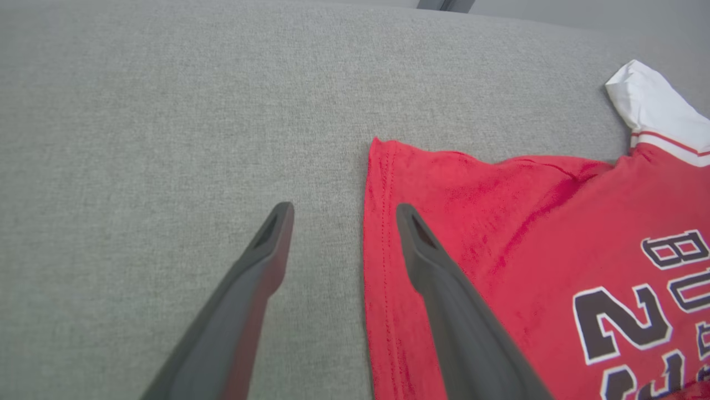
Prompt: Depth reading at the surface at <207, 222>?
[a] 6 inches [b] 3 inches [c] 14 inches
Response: a

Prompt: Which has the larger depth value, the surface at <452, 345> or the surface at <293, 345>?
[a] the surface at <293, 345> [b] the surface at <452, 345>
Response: a

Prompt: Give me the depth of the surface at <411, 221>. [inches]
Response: 4 inches

